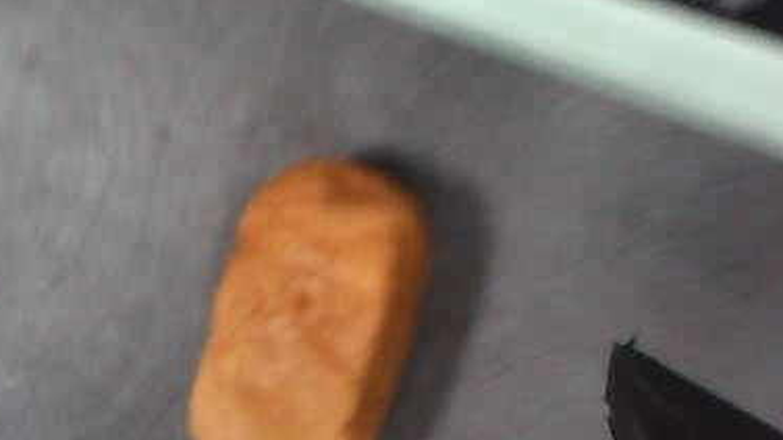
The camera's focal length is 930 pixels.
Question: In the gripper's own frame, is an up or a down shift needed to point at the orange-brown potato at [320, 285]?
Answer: Down.

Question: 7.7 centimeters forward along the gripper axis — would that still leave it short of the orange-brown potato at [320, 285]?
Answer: Yes.

